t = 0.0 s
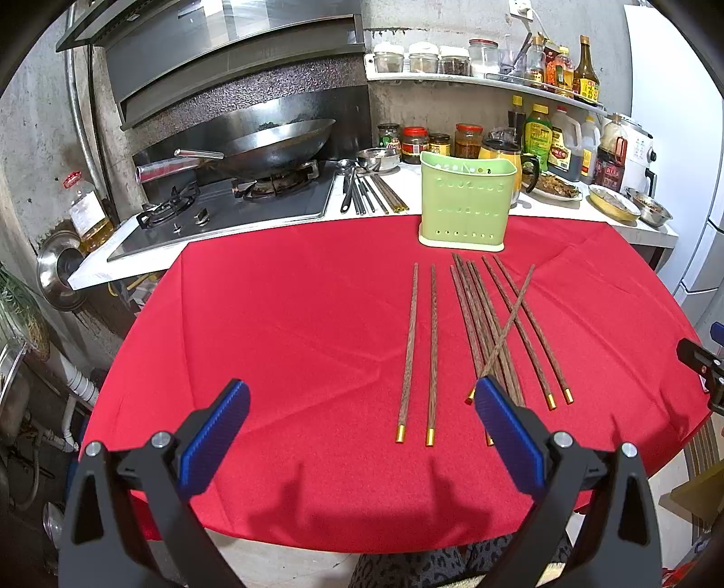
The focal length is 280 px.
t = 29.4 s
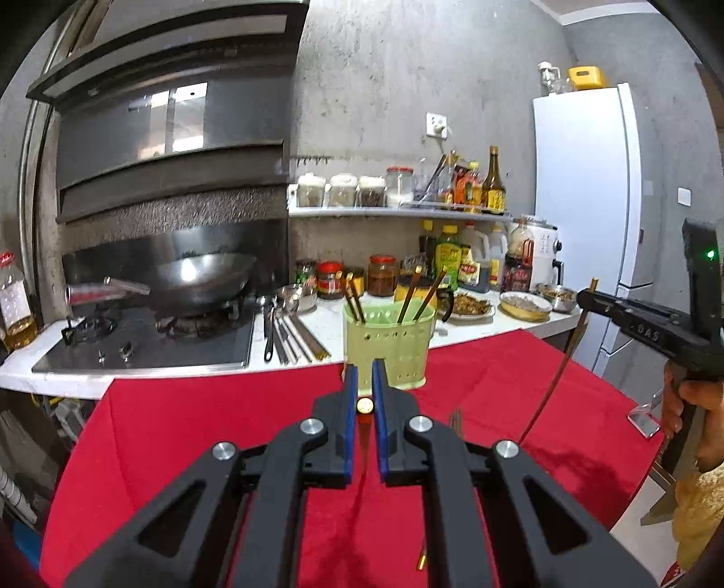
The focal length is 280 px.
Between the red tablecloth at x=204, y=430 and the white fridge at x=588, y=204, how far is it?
133.4 cm
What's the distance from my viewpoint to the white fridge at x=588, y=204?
76.6 cm
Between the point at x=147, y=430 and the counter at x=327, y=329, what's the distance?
47.3 cm
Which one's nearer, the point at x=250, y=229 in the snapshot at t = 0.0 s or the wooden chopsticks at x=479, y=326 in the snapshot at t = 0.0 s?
The wooden chopsticks at x=479, y=326 in the snapshot at t = 0.0 s
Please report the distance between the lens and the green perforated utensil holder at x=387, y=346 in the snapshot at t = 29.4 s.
41.4 cm
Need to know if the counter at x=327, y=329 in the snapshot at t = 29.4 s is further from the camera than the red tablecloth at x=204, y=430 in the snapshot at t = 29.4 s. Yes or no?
Yes
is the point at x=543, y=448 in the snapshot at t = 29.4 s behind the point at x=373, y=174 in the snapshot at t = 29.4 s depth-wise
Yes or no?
No
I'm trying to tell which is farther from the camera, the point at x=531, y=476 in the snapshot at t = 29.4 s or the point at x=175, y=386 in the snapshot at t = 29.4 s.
The point at x=175, y=386 in the snapshot at t = 29.4 s
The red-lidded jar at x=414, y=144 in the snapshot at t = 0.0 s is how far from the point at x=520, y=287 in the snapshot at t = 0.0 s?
58.5 cm
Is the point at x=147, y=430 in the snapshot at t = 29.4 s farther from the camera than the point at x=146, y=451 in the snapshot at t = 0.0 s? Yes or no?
Yes
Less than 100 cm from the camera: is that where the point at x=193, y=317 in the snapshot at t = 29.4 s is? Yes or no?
Yes
